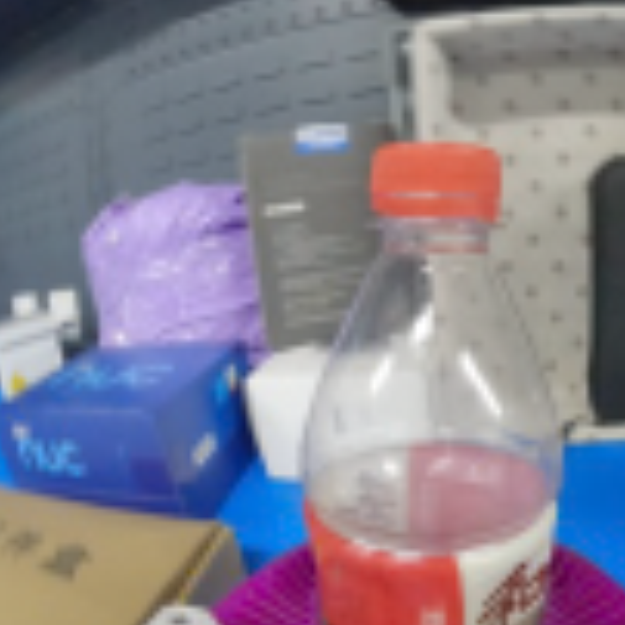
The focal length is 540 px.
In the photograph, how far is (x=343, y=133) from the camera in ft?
1.480

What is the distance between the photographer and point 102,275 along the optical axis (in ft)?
1.830

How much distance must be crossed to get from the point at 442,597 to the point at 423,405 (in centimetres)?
3.8

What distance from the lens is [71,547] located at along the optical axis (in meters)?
0.271

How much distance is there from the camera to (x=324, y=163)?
1.502 ft

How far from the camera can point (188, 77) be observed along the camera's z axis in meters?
0.742

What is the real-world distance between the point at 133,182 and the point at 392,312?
0.825 meters

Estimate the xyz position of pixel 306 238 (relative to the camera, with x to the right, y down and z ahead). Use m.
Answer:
(-0.007, -0.065, 0.472)

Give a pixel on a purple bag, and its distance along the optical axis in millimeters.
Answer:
[176, 262], 529 millimeters

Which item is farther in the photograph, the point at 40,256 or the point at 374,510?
the point at 40,256

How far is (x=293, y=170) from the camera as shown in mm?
460

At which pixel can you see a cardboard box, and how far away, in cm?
[46, 584], 23.5 cm

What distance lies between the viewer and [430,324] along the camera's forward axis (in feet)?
0.310

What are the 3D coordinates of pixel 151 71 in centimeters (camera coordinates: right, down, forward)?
(-27.1, -37.2, 76.7)

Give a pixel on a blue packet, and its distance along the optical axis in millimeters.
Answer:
(126, 423), 359 millimeters

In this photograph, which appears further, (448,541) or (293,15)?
(293,15)

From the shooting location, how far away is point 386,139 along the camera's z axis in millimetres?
453

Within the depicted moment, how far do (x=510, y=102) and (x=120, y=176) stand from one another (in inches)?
25.45

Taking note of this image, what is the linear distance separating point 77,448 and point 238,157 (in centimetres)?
48.5

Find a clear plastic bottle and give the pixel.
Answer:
[436, 436]

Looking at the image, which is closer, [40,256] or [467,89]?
[467,89]
